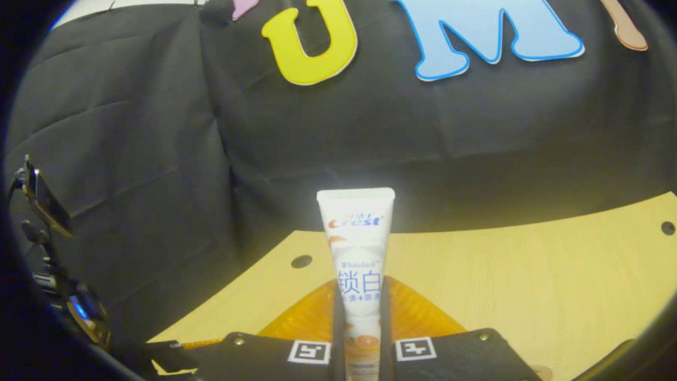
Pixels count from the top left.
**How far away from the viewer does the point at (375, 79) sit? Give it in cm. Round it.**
53 cm.

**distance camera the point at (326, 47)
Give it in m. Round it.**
0.57 m.

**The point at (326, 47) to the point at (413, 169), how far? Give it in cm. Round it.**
46 cm.

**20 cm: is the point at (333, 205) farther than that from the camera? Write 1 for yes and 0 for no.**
0

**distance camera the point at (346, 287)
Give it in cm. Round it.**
12 cm.

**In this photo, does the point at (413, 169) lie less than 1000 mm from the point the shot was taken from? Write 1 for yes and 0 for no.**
1

